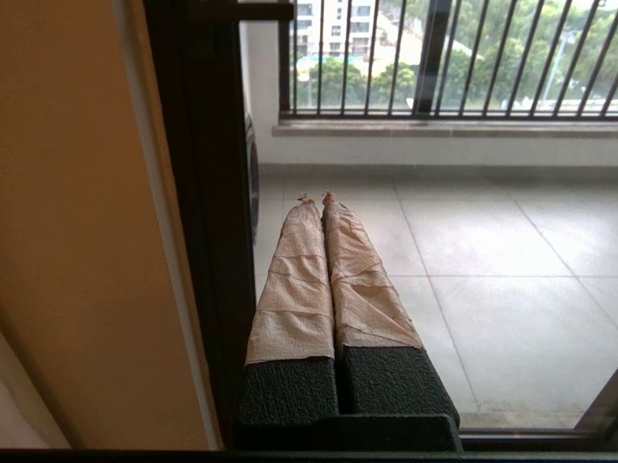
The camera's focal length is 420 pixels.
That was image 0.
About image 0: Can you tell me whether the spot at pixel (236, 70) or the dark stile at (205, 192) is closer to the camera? the spot at pixel (236, 70)
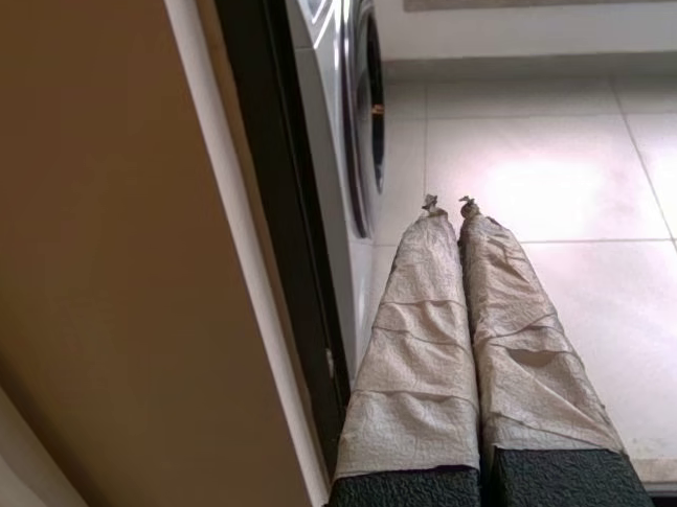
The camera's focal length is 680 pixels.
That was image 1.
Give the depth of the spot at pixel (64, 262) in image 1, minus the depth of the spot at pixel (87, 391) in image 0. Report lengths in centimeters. -11.1 centimetres
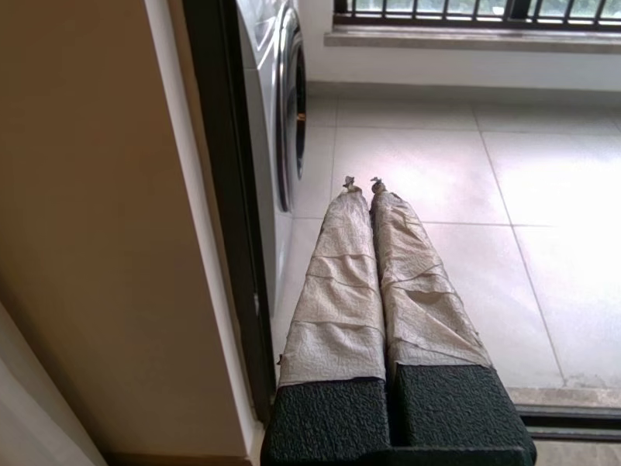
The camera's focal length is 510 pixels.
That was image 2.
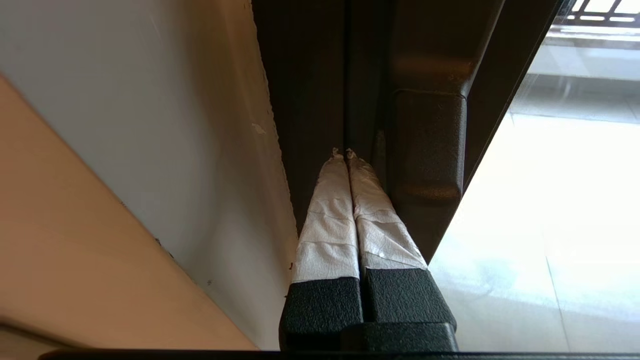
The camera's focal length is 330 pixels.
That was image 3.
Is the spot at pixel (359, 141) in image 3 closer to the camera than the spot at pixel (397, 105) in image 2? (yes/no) yes
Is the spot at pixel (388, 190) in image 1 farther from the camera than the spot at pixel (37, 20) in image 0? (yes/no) yes
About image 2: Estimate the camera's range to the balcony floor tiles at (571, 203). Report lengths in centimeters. 172.9 centimetres
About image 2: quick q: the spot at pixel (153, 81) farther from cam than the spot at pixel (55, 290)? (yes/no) no
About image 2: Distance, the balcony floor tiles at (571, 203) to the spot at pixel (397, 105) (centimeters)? 82.9 centimetres
